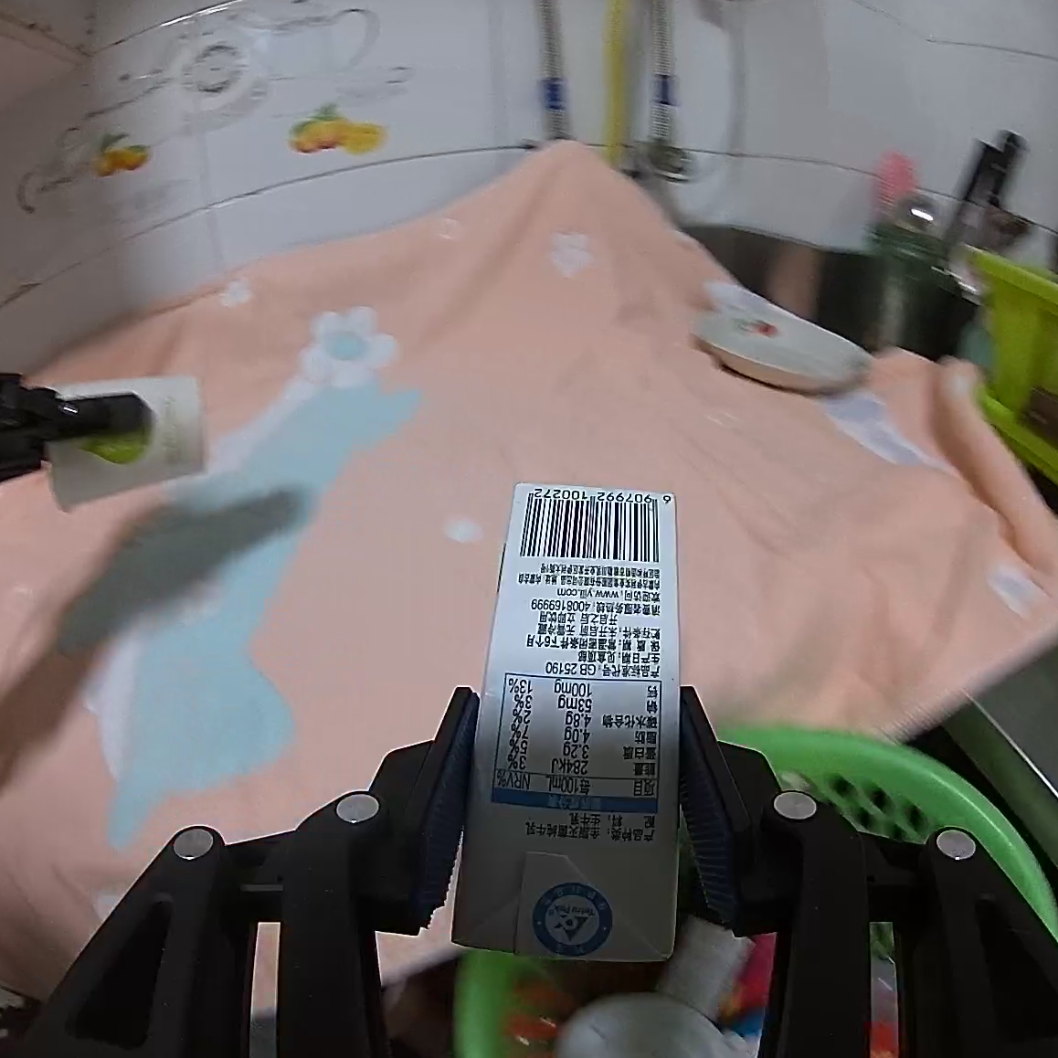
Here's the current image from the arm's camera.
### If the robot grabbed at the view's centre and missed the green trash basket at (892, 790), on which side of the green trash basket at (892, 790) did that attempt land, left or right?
Left.

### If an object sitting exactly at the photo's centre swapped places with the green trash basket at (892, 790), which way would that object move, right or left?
Right.

